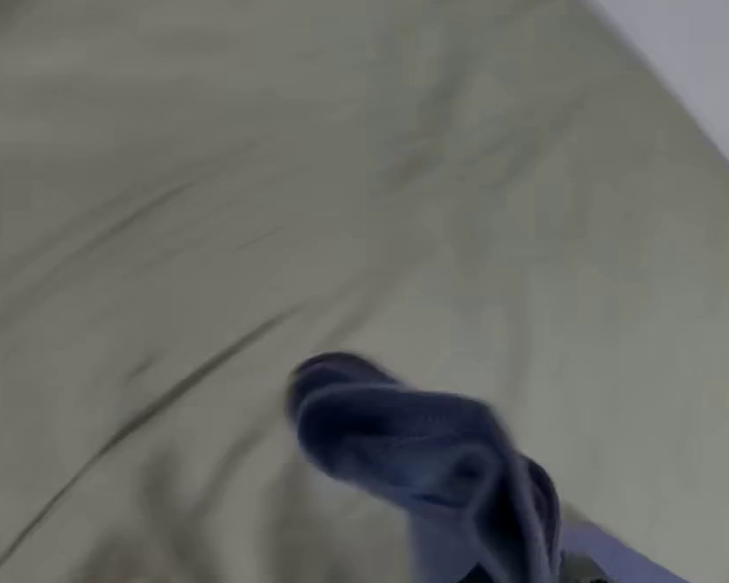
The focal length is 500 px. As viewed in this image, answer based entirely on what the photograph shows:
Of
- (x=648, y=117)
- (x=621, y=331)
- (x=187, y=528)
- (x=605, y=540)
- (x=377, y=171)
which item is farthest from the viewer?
(x=648, y=117)

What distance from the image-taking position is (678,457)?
30.7cm

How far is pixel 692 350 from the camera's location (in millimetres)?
390

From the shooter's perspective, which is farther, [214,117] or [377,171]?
[377,171]

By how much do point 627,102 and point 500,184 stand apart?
1.410 ft

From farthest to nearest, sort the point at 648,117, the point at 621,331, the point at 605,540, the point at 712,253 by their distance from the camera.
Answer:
the point at 648,117 → the point at 712,253 → the point at 621,331 → the point at 605,540

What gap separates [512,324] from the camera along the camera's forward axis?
0.30 m

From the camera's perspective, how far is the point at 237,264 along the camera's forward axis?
0.23 metres

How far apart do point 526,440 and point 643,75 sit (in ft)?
2.69

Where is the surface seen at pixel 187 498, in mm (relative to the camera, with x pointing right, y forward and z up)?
(-72, 177, -74)

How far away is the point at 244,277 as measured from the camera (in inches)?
9.21

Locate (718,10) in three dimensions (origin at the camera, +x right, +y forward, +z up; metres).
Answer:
(0.603, 0.681, 0.570)

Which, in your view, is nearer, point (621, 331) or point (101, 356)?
point (101, 356)

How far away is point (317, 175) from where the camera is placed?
0.28 m

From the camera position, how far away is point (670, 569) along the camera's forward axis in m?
0.25

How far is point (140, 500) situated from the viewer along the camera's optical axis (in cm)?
16.8

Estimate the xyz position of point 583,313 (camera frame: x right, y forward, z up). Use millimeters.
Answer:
(157, 335, -15)

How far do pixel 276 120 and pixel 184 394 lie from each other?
167mm

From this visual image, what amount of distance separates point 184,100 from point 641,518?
0.38 meters

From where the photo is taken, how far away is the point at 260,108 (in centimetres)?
28.8

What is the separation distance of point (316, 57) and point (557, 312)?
9.69 inches

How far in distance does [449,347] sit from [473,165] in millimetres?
157

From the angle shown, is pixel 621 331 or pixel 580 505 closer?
pixel 580 505
